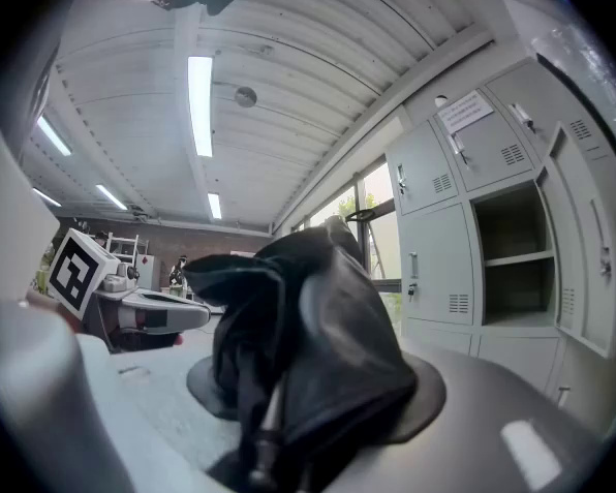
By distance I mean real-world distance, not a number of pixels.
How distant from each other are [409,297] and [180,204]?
4751mm

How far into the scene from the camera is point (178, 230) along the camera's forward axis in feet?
12.159

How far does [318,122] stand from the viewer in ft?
5.534

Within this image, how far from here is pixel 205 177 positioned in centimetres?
257.3

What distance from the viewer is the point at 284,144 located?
203.9 centimetres

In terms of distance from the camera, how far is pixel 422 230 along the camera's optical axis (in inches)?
21.57

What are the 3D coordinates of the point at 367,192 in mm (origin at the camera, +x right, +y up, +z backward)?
(807, 741, -1995)

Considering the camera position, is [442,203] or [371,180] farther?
[371,180]

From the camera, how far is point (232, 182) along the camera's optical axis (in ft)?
9.323

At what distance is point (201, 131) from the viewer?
131.3 cm

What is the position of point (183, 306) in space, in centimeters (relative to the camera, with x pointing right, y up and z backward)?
(-14.4, -6.8, -14.7)

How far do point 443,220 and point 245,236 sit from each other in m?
4.609

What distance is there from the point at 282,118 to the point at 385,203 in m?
1.615

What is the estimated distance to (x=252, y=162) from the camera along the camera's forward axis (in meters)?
2.376

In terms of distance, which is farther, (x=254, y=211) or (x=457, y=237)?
(x=254, y=211)

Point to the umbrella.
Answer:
(314, 339)

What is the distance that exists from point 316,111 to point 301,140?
1.610ft

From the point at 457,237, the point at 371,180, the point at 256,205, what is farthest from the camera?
the point at 256,205
